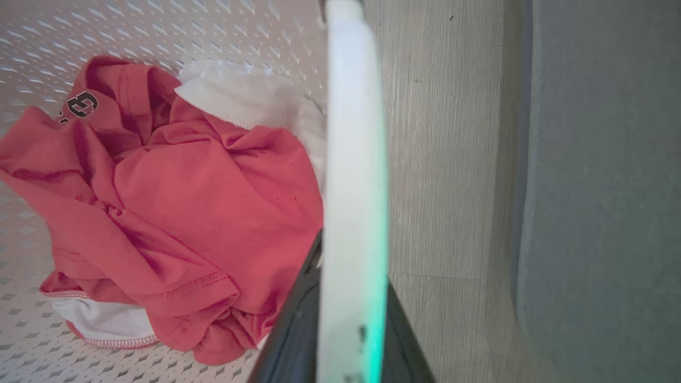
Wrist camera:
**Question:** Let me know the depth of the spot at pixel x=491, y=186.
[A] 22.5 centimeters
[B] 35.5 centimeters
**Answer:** [B] 35.5 centimeters

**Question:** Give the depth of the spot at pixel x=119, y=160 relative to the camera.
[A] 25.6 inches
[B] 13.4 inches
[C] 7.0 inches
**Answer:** [C] 7.0 inches

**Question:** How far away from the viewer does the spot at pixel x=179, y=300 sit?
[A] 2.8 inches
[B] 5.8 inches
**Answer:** [B] 5.8 inches

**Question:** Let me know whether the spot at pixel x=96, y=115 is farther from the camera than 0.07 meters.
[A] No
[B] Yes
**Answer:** [B] Yes

